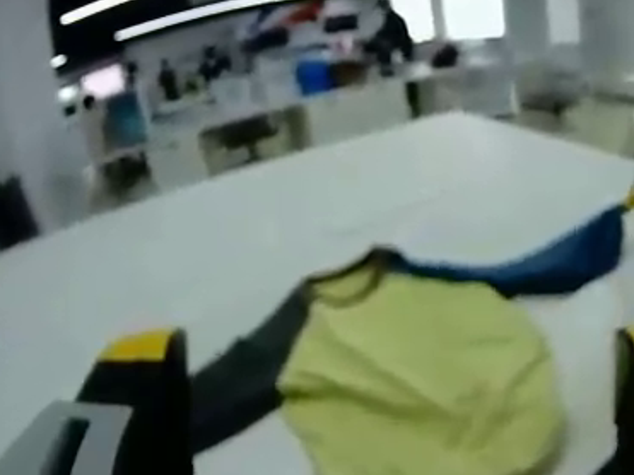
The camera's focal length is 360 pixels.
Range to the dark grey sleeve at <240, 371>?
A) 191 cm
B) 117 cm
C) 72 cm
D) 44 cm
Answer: D
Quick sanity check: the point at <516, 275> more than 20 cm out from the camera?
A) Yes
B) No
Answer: A
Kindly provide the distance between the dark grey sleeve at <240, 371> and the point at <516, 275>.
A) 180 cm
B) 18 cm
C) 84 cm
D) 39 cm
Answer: D
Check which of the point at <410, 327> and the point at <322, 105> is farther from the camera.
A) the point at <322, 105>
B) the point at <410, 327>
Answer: A
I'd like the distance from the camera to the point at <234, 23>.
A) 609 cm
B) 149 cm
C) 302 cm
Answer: A
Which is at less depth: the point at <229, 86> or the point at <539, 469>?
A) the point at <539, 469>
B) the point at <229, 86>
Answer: A
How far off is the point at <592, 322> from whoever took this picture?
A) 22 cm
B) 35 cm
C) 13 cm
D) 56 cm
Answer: B
